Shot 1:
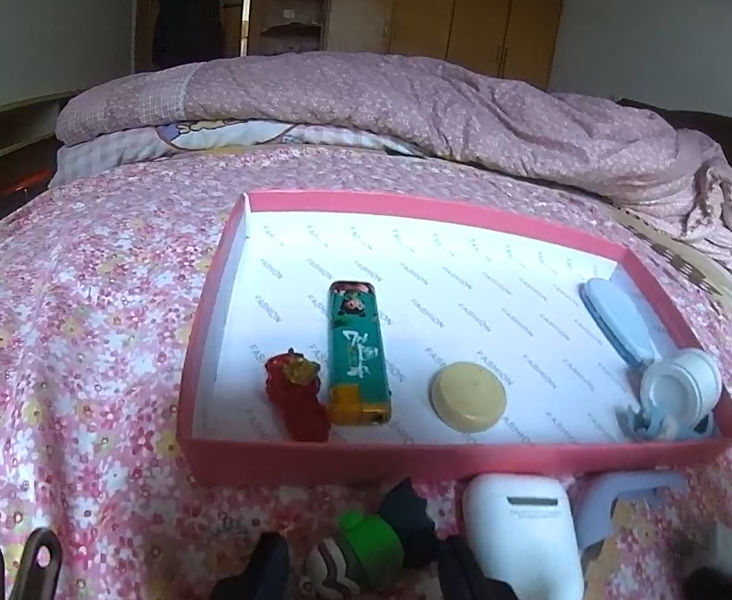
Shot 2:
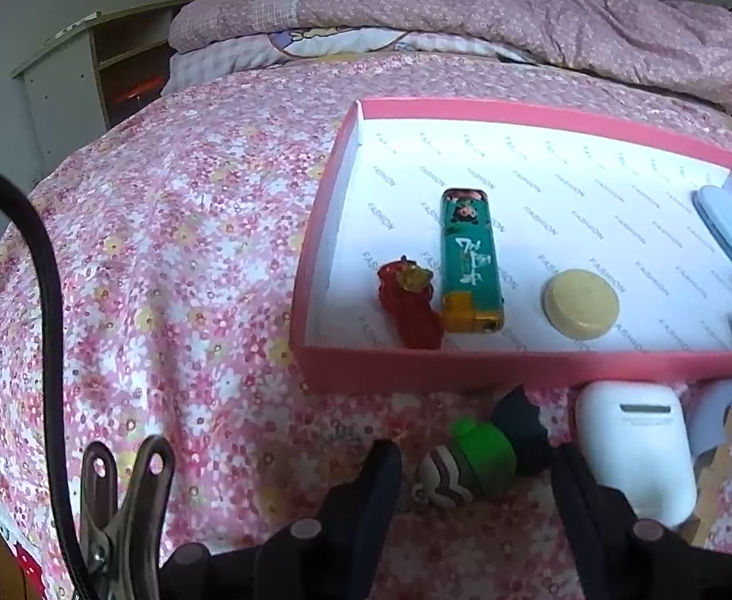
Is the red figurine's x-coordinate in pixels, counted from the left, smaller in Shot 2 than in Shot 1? no
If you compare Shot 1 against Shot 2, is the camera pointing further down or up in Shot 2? down
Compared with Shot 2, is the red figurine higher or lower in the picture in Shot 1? lower
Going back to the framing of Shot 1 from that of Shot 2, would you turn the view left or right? right
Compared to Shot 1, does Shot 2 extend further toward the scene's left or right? left
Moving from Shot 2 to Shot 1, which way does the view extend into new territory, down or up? up
